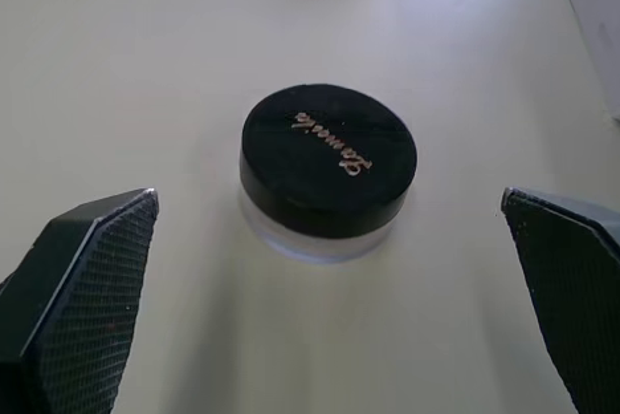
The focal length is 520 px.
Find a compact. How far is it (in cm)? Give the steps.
Location: (327, 155)
Endpoints: (311, 258), (339, 88)
Size in the image = √((339 − 311)² + (258 − 88)²) = 172 px
True size ≈ 5.5 cm
Depth = focal length × true size / size in the image = 520 × 5.5 / 172 = 16.6 cm
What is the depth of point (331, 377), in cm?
13.2
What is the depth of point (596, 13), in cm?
24.7
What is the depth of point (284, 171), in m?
0.149
